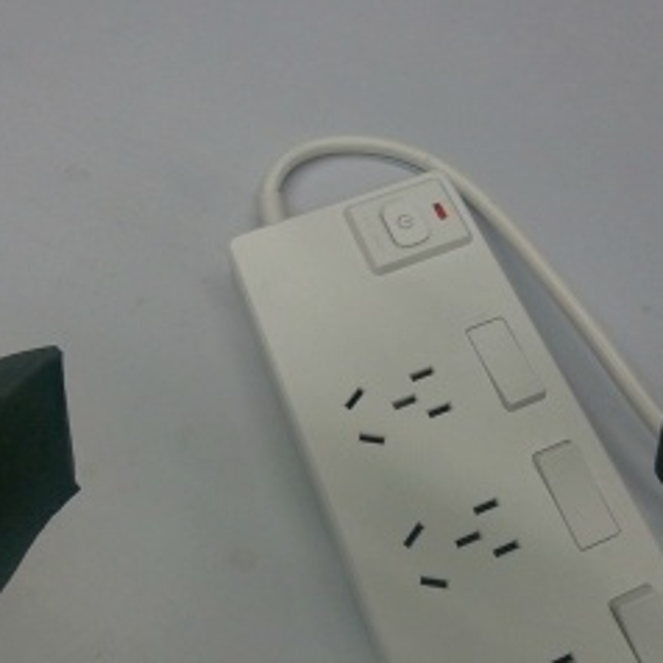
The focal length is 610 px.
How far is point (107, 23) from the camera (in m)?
0.284
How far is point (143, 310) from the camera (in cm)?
22.9
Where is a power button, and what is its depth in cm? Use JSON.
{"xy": [408, 224], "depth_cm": 21.1}
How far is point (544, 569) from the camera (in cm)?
17.1
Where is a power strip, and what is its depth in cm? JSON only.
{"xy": [508, 569], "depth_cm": 17.1}
